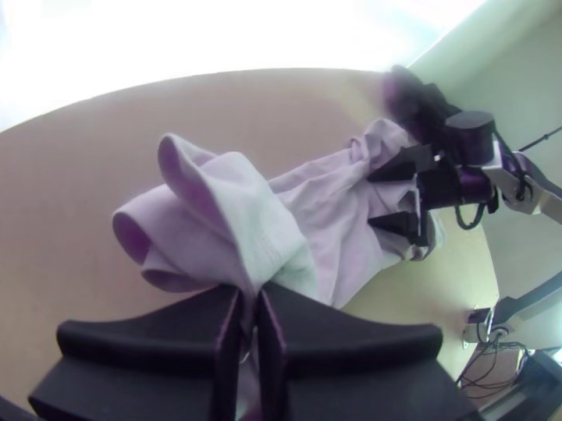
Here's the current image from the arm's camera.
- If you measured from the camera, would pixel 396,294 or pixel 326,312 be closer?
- pixel 326,312
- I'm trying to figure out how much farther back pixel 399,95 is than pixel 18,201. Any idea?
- 32.2 centimeters
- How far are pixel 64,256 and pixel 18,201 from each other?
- 9.8 centimeters
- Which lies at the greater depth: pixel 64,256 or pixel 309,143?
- pixel 309,143
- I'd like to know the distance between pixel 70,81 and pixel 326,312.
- 50.5 centimeters
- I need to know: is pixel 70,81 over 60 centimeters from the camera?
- no
